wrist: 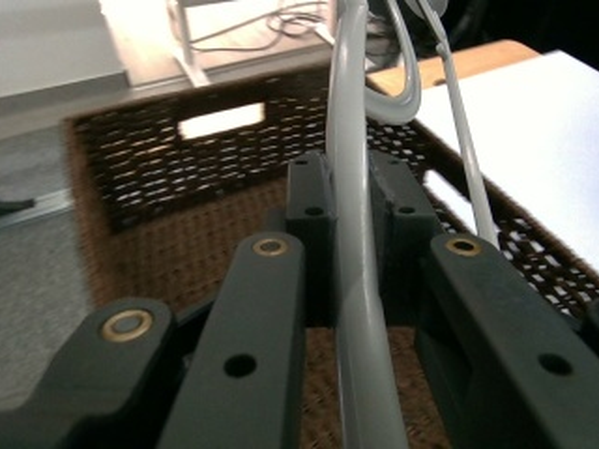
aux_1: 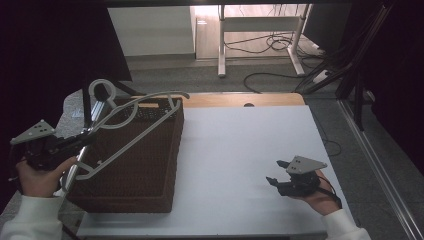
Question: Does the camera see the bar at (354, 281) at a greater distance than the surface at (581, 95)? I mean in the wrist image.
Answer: no

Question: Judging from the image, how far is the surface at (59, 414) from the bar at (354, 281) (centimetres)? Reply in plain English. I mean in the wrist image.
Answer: About 5.5 cm apart.

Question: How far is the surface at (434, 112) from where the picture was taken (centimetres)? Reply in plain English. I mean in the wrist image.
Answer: I'd estimate 55.1 cm.

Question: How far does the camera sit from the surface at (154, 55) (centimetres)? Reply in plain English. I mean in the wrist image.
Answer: I'd say 186.6 cm.

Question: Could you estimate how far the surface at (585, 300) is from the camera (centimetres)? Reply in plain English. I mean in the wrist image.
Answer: I'd estimate 24.1 cm.

